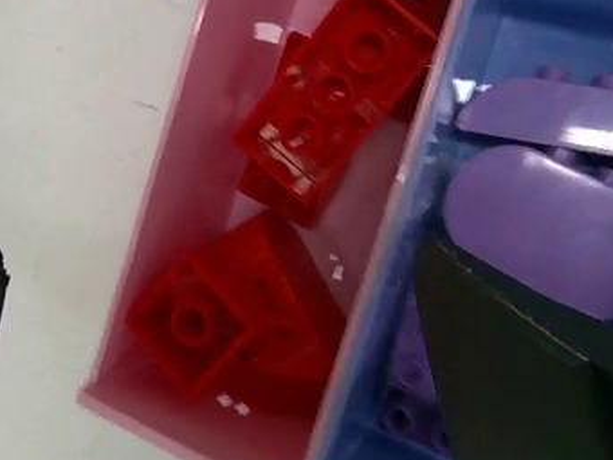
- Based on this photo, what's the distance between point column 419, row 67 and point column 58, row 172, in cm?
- About 17.6 cm apart.
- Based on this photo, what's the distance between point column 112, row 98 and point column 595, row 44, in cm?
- About 18.7 cm apart.
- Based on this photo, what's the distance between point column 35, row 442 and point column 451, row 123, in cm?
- About 22.8 cm apart.
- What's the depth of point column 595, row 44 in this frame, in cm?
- Approximately 24.0 cm.
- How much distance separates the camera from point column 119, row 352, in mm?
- Roughly 228 mm from the viewpoint.
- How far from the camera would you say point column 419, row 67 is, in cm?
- 20.2 cm from the camera.
